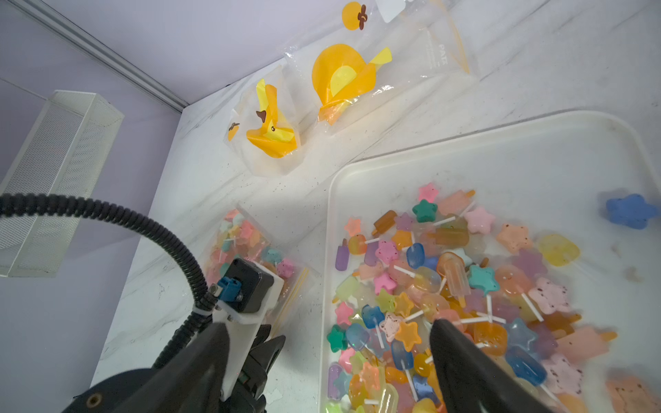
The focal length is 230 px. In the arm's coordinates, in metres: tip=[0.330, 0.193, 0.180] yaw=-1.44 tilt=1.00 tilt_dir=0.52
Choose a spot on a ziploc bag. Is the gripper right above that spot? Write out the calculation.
Ziploc bag: pixel (356, 61)
Where the gripper would land: (406, 324)
Error right in the picture ≈ -0.020 m
Error up in the picture ≈ 0.296 m
Picture right, in the arm's axes = (cos(yaw), sin(yaw)) = (cos(-1.44), sin(-1.44)) = (0.130, -0.991)
Picture up, in the arm's axes = (-sin(yaw), cos(yaw)) = (0.991, 0.130)
Move = error right * picture right + error up * picture up = -0.020 * (0.130, -0.991) + 0.296 * (0.991, 0.130) = (0.291, 0.058) m
New position = tip + move = (0.330, 0.193) + (0.291, 0.058) = (0.621, 0.251) m
Length of the move = sqrt(0.291^2 + 0.058^2) = 0.297 m
Lined up (within 0.02 m)? 0.297 >= 0.02, so no
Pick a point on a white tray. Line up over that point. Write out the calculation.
White tray: pixel (545, 169)
Where the gripper would land: (406, 324)
Error right in the picture ≈ 0.130 m
Error up in the picture ≈ 0.117 m
Picture right, in the arm's axes = (cos(yaw), sin(yaw)) = (cos(-1.44), sin(-1.44)) = (0.130, -0.991)
Picture up, in the arm's axes = (-sin(yaw), cos(yaw)) = (0.991, 0.130)
Move = error right * picture right + error up * picture up = 0.130 * (0.130, -0.991) + 0.117 * (0.991, 0.130) = (0.133, -0.114) m
New position = tip + move = (0.330, 0.193) + (0.133, -0.114) = (0.463, 0.079) m
Length of the move = sqrt(0.133^2 + (-0.114)^2) = 0.175 m
Lined up before the move (within 0.02 m)? 0.175 >= 0.02, so no
